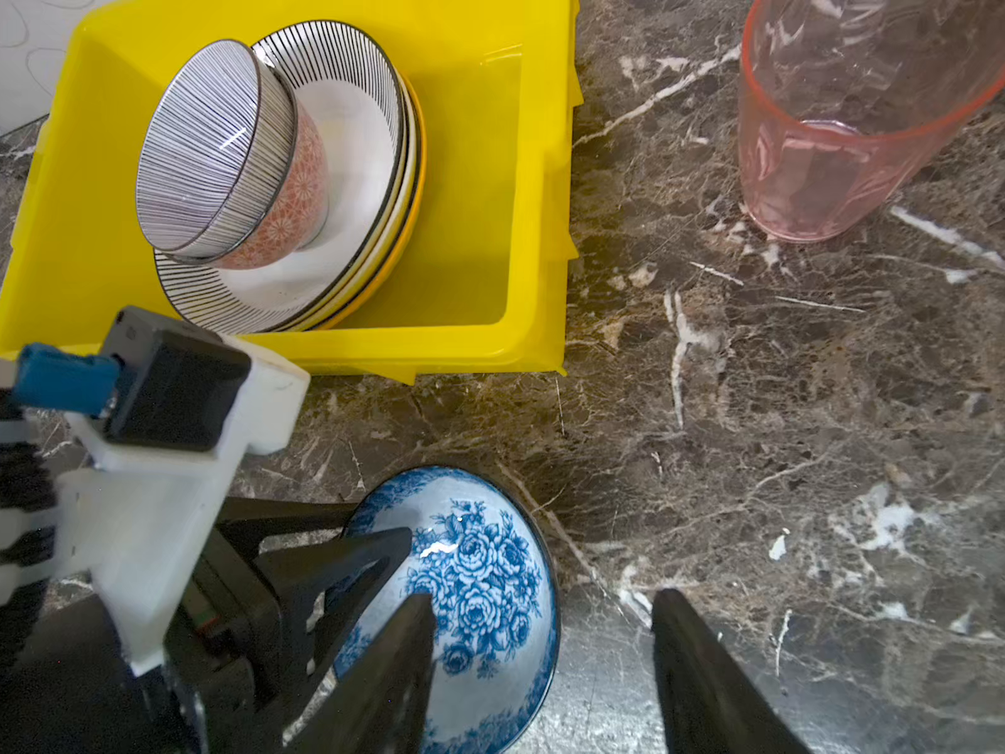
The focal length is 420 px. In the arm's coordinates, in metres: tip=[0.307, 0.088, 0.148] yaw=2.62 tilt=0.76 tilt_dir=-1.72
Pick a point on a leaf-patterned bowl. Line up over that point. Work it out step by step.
Leaf-patterned bowl: at (478, 563)
Going straight down, the gripper lands at: (624, 536)
Error right in the picture ≈ -0.078 m
Error up in the picture ≈ -0.015 m
Picture right, in the arm's axes = (cos(yaw), sin(yaw)) = (cos(2.62), sin(2.62)) = (-0.867, 0.498)
Picture up, in the arm's axes = (-sin(yaw), cos(yaw)) = (-0.498, -0.867)
Move = error right × picture right + error up × picture up = -0.078 × (-0.867, 0.498) + (-0.015) × (-0.498, -0.867) = (0.075, -0.026) m
Target = tip + move = (0.307, 0.088) + (0.075, -0.026) = (0.382, 0.062) m
Distance to move = √(0.075² + (-0.026)²) = 0.079 m
Lined up already (within 0.02 m)? 0.079 ≥ 0.02, so no
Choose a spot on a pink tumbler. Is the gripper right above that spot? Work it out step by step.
Pink tumbler: at (822, 111)
Going straight down, the gripper lands at: (624, 536)
Error right in the picture ≈ 0.116 m
Error up in the picture ≈ 0.207 m
Picture right, in the arm's axes = (cos(yaw), sin(yaw)) = (cos(2.62), sin(2.62)) = (-0.867, 0.498)
Picture up, in the arm's axes = (-sin(yaw), cos(yaw)) = (-0.498, -0.867)
Move = error right × picture right + error up × picture up = 0.116 × (-0.867, 0.498) + 0.207 × (-0.498, -0.867) = (-0.204, -0.122) m
Target = tip + move = (0.307, 0.088) + (-0.204, -0.122) = (0.103, -0.034) m
Distance to move = √((-0.204)² + (-0.122)²) = 0.238 m
Lined up (within 0.02 m)? 0.238 ≥ 0.02, so no
